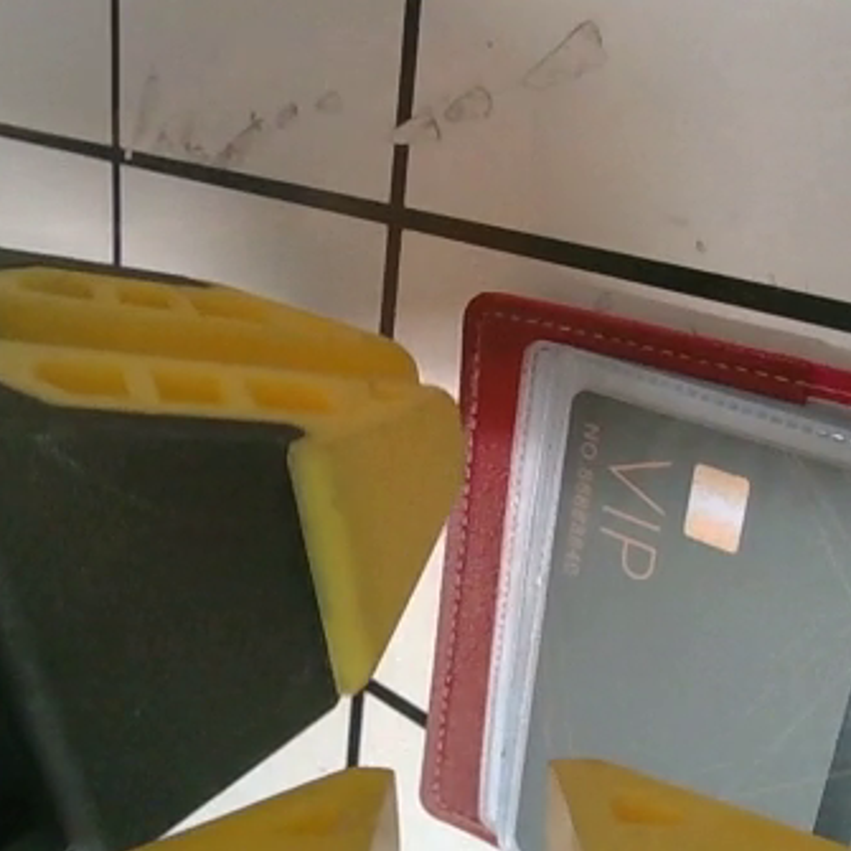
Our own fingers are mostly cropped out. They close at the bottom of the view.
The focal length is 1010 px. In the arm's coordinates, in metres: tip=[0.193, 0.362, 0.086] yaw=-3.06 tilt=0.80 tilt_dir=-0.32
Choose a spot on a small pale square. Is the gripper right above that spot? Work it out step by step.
Small pale square: pixel (717, 499)
Spot straight below the gripper: (793, 626)
Gap right in the image ~ -0.011 m
Gap up in the image ~ 0.017 m
Image right, in the arm's axes = (cos(yaw), sin(yaw)) = (cos(-3.06), sin(-3.06)) = (-0.997, -0.082)
Image up, in the arm's axes = (-sin(yaw), cos(yaw)) = (0.082, -0.997)
Move = gap right * image right + gap up * image up = -0.011 * (-0.997, -0.082) + 0.017 * (0.082, -0.997) = (0.012, -0.016) m
Goal = tip + move = (0.193, 0.362) + (0.012, -0.016) = (0.205, 0.346) m
Length of the move = sqrt(0.012**2 + (-0.016)**2) = 0.02000 m
Lined up (within 0.02 m)? 0.02000 >= 0.02, so no
